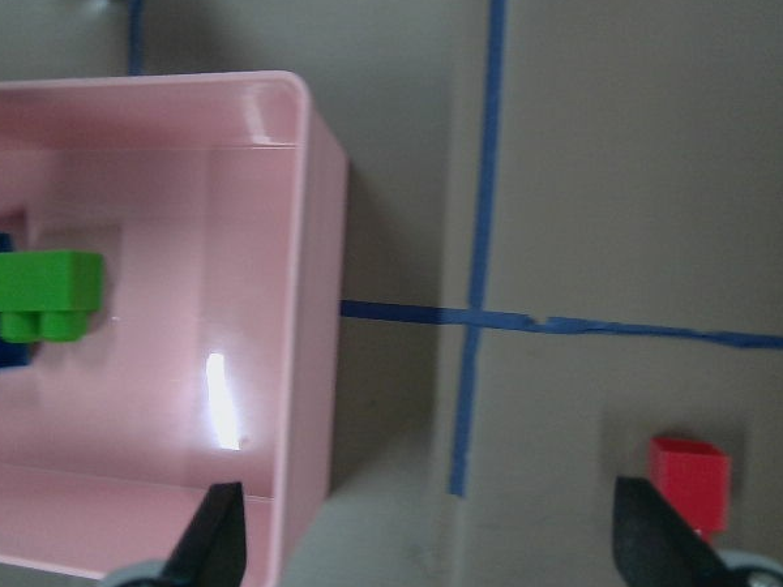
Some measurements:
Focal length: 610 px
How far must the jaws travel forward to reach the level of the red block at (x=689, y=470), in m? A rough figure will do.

0.15

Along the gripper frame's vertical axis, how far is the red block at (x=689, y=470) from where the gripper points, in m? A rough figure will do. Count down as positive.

0.06

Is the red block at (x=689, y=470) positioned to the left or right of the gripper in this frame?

right

